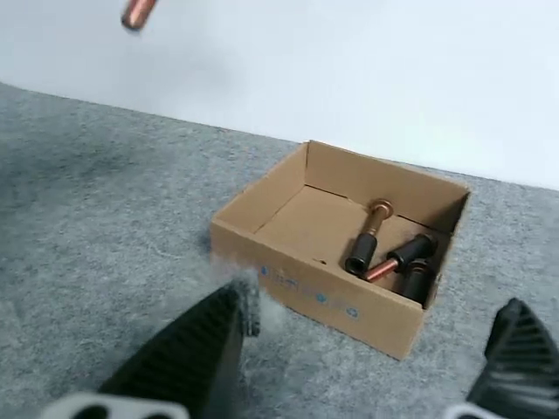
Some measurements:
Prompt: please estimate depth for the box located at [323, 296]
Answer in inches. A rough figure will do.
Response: 10 inches.

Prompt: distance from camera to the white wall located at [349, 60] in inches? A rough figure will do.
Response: 18 inches.

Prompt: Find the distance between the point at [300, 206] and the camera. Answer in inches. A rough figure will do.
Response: 15 inches.

